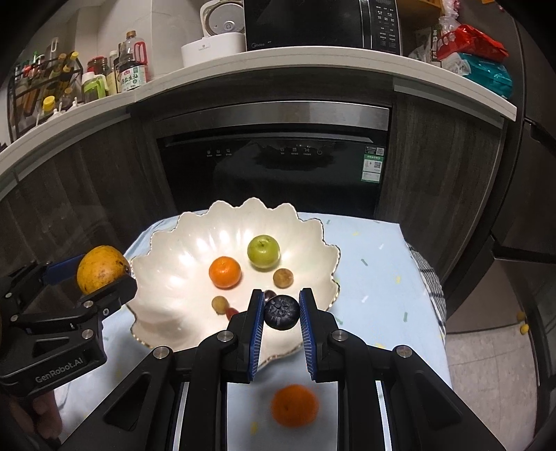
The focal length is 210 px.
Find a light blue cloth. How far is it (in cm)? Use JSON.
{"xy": [383, 304], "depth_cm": 26.1}
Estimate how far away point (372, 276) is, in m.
0.300
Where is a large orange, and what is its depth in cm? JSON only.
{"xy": [225, 271], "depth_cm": 27.9}
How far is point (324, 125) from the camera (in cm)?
39.3
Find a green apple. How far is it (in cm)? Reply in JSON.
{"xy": [263, 249], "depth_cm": 29.6}
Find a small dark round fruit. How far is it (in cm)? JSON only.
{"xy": [280, 309], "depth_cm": 10.7}
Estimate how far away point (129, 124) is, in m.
0.408
